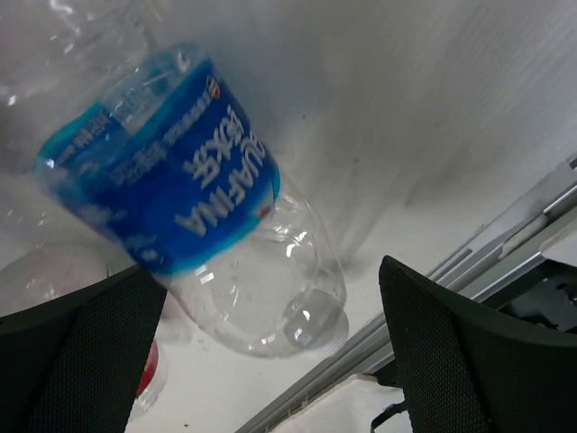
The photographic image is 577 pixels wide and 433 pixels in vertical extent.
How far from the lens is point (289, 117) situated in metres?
0.135

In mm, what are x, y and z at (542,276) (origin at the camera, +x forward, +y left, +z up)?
(211, -153, -33)

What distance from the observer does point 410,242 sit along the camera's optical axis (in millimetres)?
189

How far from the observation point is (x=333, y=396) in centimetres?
37.3

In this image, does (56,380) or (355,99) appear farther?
(355,99)

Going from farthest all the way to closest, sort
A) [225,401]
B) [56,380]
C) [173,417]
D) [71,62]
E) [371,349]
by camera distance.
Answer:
1. [173,417]
2. [225,401]
3. [371,349]
4. [71,62]
5. [56,380]

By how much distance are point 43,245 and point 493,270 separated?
0.265m

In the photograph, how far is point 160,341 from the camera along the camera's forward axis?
0.285 m

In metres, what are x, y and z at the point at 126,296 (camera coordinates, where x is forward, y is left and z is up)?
(0.111, 0.051, -0.023)

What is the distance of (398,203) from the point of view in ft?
0.551

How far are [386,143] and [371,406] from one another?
355 mm

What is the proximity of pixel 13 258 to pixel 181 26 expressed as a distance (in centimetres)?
17.8

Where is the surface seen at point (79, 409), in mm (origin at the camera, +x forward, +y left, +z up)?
(87, 52, -47)

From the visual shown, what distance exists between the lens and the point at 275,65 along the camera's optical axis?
0.120m

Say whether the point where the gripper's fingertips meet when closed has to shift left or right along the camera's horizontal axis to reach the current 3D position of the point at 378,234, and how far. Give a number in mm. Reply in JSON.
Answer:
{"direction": "right", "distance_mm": 53}

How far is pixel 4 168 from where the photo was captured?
6.05 inches

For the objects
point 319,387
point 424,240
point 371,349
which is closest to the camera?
point 424,240

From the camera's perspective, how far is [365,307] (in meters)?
0.240

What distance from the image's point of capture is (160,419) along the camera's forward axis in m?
0.460

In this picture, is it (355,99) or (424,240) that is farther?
(424,240)

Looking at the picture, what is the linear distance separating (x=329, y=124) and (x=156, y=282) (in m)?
0.090

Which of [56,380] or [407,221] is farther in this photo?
[407,221]

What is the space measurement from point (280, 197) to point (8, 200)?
5.21 inches

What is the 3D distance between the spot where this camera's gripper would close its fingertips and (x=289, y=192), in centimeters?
3.3

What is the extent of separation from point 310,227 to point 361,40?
0.290 feet

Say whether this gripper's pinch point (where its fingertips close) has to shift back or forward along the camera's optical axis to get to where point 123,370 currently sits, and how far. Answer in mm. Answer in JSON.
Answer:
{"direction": "back", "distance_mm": 40}

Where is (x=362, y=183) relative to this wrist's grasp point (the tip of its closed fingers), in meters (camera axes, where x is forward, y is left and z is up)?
(0.010, -0.040, 0.034)
